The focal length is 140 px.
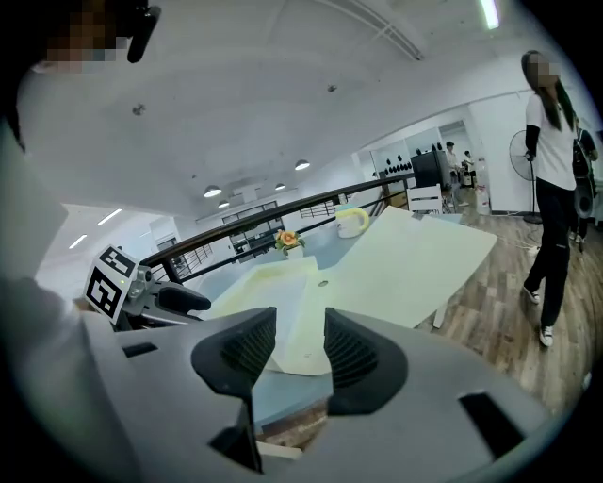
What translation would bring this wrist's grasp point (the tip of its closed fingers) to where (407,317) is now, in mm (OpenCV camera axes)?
(103, 19, -5)

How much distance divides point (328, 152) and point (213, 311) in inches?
219.84

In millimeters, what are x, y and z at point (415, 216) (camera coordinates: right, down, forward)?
(198, -37, 207)

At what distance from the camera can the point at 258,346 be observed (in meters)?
0.077

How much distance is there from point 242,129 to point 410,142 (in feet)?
17.149

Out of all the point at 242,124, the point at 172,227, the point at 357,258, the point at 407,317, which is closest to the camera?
the point at 407,317

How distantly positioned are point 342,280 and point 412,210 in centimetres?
157.7

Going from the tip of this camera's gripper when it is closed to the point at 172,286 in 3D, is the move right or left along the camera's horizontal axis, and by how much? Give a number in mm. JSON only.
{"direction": "left", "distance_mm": 237}

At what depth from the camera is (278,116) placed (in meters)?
2.871

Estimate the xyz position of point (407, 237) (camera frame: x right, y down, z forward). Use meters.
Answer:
(0.163, -0.001, 0.191)

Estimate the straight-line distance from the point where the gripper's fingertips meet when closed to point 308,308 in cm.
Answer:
22.4

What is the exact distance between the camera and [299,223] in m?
7.546

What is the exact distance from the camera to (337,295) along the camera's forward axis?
0.277m

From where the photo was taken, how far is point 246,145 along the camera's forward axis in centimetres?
354.7

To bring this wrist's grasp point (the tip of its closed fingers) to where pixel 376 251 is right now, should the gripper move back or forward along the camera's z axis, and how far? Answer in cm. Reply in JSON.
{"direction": "forward", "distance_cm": 15.3}

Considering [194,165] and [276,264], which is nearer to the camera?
[276,264]

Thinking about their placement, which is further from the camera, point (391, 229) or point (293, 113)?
point (293, 113)

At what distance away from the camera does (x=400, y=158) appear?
4186mm

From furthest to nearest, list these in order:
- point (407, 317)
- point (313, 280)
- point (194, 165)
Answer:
1. point (194, 165)
2. point (313, 280)
3. point (407, 317)

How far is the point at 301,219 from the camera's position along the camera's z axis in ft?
24.790

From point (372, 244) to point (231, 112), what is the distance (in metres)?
3.608

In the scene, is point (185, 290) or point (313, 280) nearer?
point (185, 290)

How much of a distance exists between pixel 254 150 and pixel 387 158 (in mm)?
4893

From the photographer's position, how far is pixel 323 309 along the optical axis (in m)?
0.277

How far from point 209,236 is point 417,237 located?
100.4cm

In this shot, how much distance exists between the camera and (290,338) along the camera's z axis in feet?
0.753

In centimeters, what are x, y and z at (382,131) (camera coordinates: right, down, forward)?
(202.1, -268.6, 281.9)
